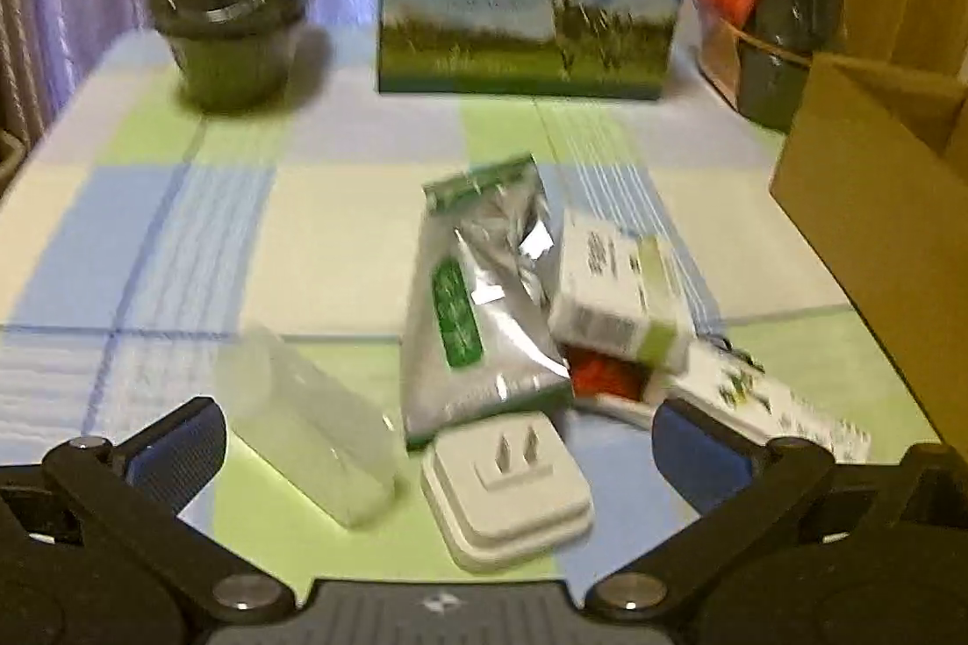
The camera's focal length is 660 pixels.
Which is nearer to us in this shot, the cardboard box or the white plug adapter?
the white plug adapter

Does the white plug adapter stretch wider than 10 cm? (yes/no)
no

